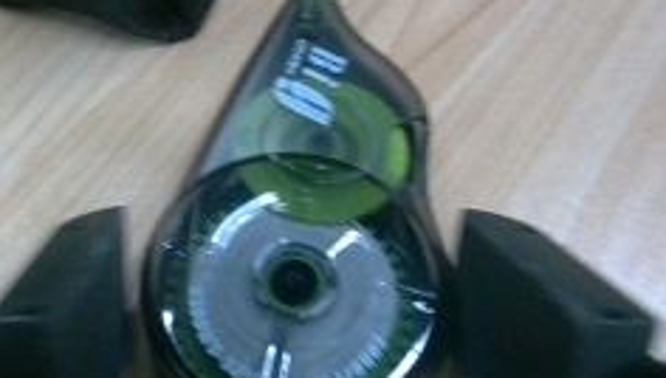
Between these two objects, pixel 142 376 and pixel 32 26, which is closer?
pixel 142 376

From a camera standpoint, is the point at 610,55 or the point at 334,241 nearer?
the point at 334,241

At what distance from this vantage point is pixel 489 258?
8.6cm

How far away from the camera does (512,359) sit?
0.265ft

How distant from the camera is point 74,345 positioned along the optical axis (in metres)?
0.065

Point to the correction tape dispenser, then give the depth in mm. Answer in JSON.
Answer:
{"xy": [292, 255], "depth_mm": 85}

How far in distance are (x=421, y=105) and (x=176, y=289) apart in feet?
0.192

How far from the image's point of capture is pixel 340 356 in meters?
0.081

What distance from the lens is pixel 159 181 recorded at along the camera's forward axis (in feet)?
0.384

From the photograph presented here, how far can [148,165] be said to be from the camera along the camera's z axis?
0.119 meters

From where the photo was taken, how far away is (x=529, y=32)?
0.151 meters

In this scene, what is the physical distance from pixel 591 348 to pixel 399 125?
4.8cm

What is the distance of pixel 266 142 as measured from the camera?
0.098m

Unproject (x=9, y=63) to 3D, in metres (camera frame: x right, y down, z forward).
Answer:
(-0.070, -0.028, 0.127)

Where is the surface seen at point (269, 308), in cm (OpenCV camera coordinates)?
(-0.9, 1.6, 8.2)

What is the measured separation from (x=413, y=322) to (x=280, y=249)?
21 millimetres

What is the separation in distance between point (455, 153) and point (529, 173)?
15mm

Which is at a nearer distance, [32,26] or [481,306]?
[481,306]
